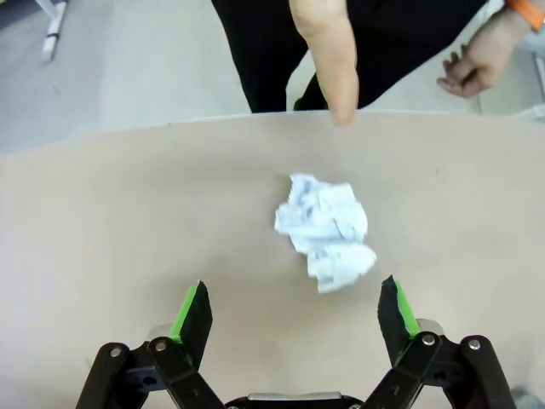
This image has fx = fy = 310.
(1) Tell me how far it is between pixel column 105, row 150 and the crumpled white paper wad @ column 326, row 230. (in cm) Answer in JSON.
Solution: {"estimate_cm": 16.0}
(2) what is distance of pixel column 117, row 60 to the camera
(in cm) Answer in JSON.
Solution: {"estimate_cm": 102.0}
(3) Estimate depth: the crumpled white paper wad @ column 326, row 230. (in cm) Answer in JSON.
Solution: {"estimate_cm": 17.5}
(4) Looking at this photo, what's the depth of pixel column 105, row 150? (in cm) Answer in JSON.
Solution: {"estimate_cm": 19.3}
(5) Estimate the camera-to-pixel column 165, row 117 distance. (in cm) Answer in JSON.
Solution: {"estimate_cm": 102.2}
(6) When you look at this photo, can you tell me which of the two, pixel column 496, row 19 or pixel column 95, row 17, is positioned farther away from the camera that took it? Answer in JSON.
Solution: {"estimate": "pixel column 95, row 17"}
